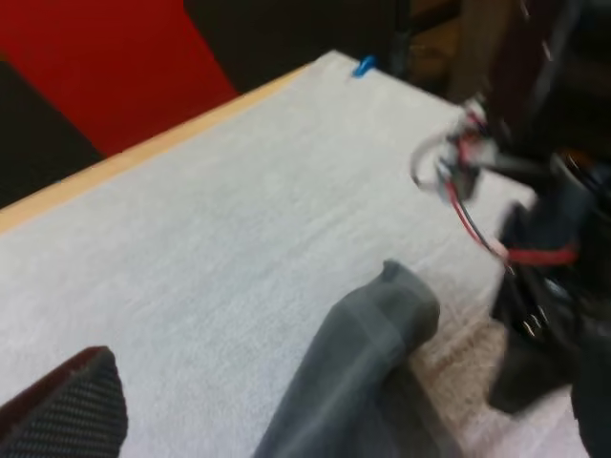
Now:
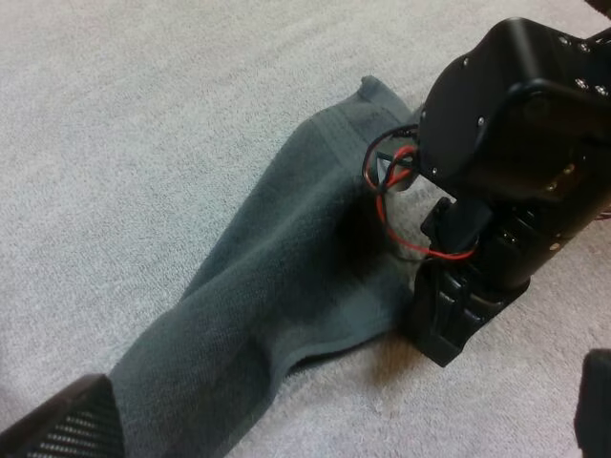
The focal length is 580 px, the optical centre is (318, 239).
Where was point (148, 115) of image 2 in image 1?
[200, 315]
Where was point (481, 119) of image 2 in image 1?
moved
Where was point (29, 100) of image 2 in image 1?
[99, 316]
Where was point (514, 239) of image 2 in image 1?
moved
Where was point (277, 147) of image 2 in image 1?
[314, 329]
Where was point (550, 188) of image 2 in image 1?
moved
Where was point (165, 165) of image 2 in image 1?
[217, 358]
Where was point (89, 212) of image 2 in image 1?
[153, 411]
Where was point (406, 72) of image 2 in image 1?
[420, 246]
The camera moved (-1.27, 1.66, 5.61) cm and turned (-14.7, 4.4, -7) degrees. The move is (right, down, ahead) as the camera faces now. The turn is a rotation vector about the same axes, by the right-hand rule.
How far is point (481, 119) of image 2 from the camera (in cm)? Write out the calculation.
Match in image 1: it moved, so can't triangulate
Depth by eye ≈ 22.5 cm
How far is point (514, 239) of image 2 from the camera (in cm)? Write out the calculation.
Match in image 1: it moved, so can't triangulate
Depth by eye ≈ 27.4 cm
